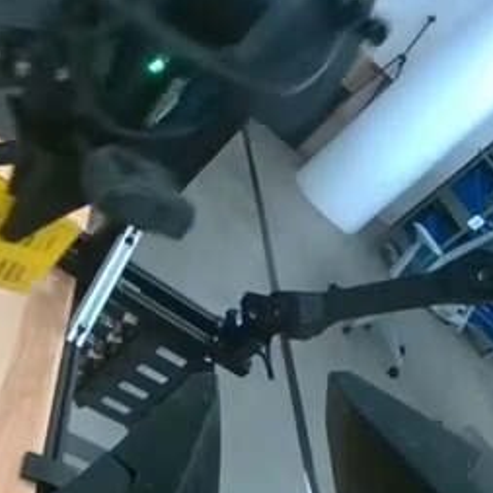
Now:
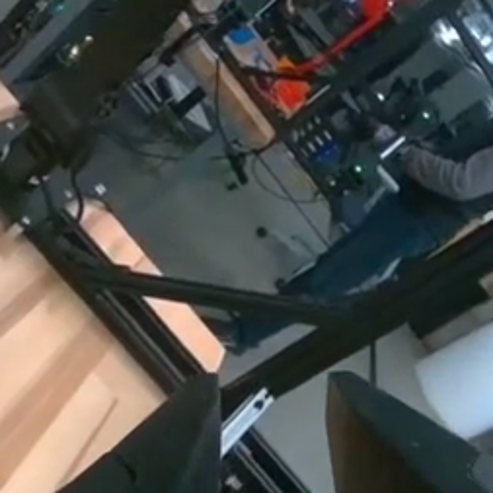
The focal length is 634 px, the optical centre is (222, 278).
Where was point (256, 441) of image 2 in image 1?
[139, 275]
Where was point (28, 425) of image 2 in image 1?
out of view
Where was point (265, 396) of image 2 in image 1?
[133, 231]
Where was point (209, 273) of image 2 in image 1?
hidden
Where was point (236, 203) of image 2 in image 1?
hidden
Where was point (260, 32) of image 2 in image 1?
out of view
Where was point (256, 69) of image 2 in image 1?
out of view
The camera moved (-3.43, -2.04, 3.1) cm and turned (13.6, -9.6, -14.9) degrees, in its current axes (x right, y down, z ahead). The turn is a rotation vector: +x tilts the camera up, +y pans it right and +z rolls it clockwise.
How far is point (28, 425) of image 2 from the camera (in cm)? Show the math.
Match in image 1: out of view, so can't triangulate
Estimated depth ~ 56.8 cm
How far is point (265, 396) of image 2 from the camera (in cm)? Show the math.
Match in image 1: (133, 231)
Lens distortion: small
With the camera's turn undone = (133, 231) rotated by (-13.6, 9.6, 14.9) degrees = (234, 373)
Parallax in x = 234 - 265 = -31 px
Pixels from centre = 234 - 222 = 12 px
Depth = (focal length * move right - pixels from centre * move ahead) / parallax = (634 * (-3.43) - 12 * 3.1) / (-31) = (-2174.62 - 37.2) / (-31) = -2211.82 / (-31) = 71.3 cm
